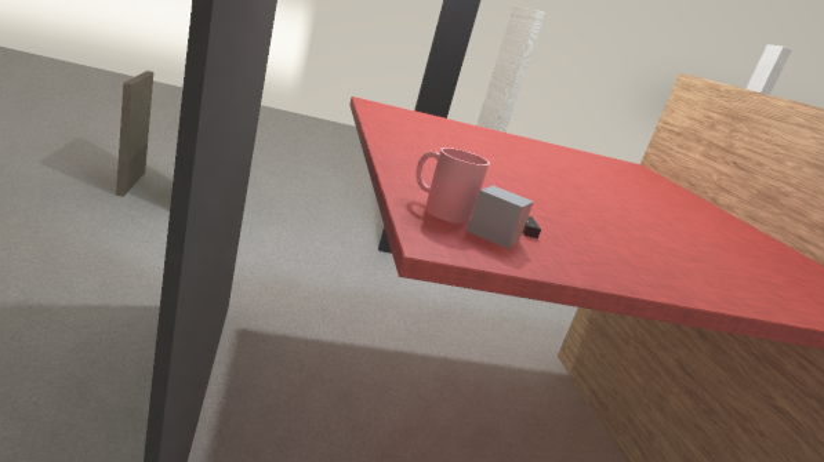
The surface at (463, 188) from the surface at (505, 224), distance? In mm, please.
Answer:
88 millimetres.
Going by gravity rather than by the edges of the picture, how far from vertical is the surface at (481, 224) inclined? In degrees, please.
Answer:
0 deg.
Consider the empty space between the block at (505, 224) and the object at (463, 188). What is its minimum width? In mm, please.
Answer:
14 millimetres.
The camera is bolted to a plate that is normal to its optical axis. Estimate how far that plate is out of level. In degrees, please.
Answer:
70 deg.
